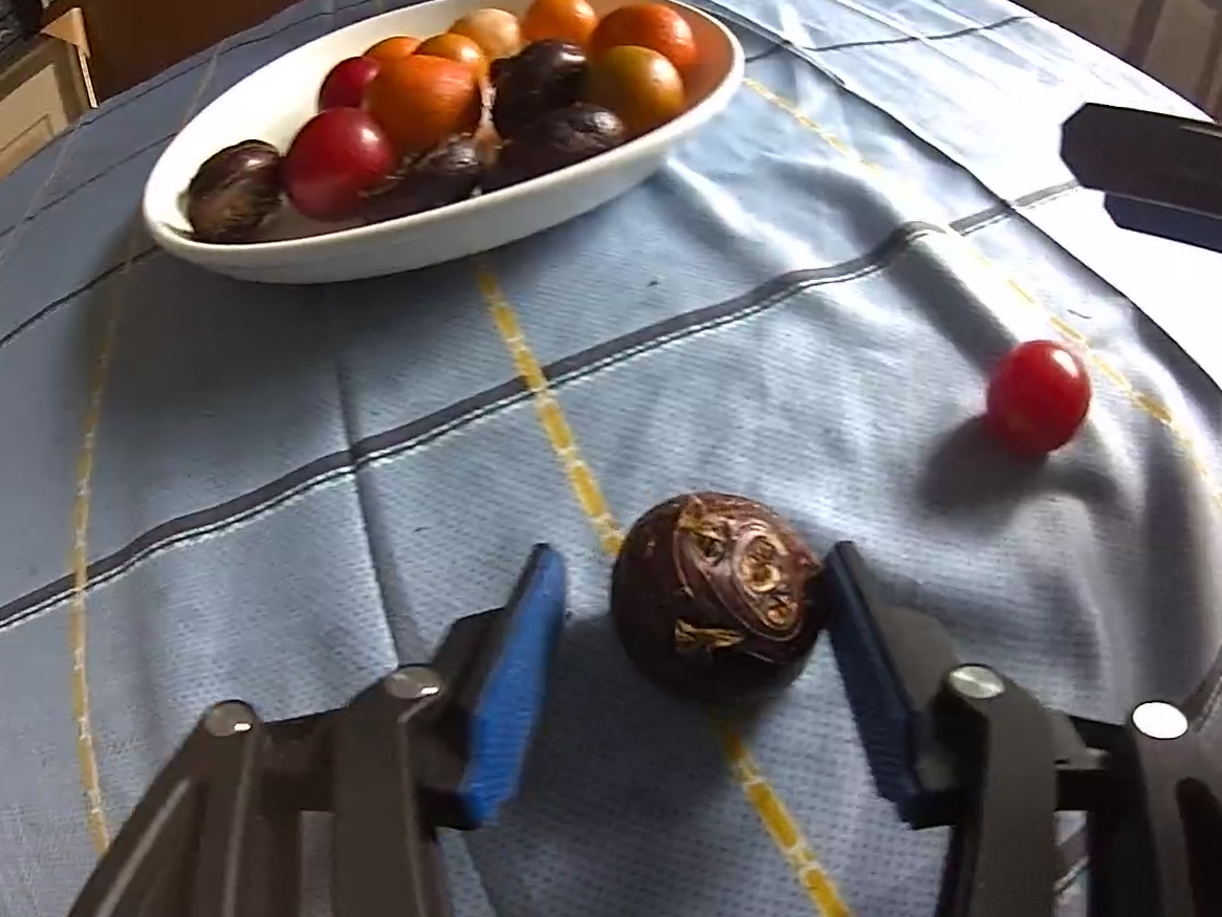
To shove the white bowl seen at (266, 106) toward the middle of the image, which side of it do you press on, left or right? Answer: Left.
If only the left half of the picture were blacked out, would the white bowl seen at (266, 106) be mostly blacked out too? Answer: Yes.
